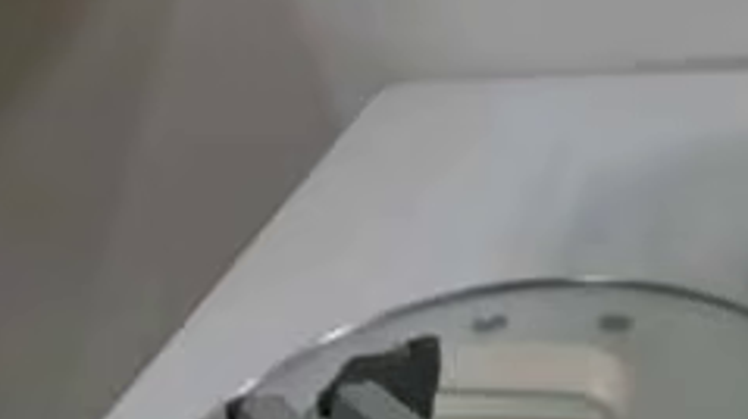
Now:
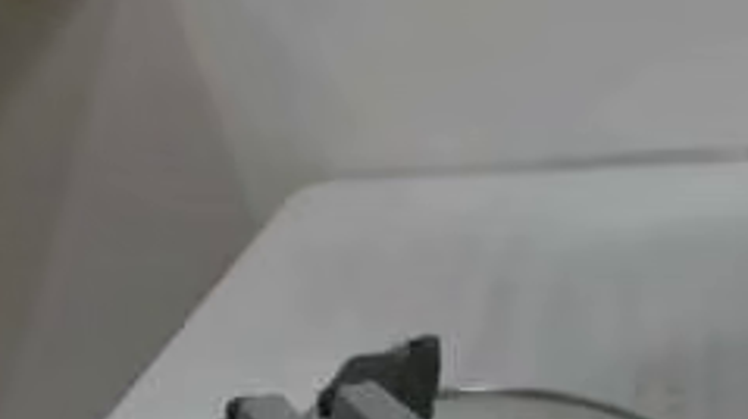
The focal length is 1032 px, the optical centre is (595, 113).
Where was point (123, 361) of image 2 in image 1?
[207, 260]
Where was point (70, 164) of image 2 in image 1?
[156, 60]
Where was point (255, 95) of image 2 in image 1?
out of view
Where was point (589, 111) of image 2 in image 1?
[683, 12]
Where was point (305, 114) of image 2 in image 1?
[390, 12]
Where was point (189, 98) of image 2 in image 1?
out of view
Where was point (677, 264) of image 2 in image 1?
out of view
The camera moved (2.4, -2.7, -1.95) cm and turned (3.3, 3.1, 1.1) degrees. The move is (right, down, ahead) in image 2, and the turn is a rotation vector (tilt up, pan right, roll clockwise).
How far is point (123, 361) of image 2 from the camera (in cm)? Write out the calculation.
Same point in image 1: (207, 260)
Lens distortion: small
Corrected for the turn = (207, 260) rotated by (-3.3, -3.1, -1.1) degrees = (141, 333)
Shift in y = 333 - 361 = -28 px
Pixels from centre = 333 - 113 = 220 px
Depth = (focal length · move down - pixels from centre · move ahead) / shift = (1032 · (-2.7) - 220 · (-1.95)) / (-28) = (-2786.4 - (-429)) / (-28) = -2357.4 / (-28) = 84.2 cm
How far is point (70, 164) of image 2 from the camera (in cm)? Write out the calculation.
Same point in image 1: (156, 60)
Lens distortion: small
Corrected for the turn = (156, 60) rotated by (-3.3, -3.1, -1.1) degrees = (89, 128)
Shift in y = 128 - 164 = -36 px
Pixels from centre = 128 - 113 = 15 px
Depth = (focal length · move down - pixels from centre · move ahead) / shift = (1032 · (-2.7) - 15 · (-1.95)) / (-36) = (-2786.4 - (-29.25)) / (-36) = -2757.15 / (-36) = 76.6 cm
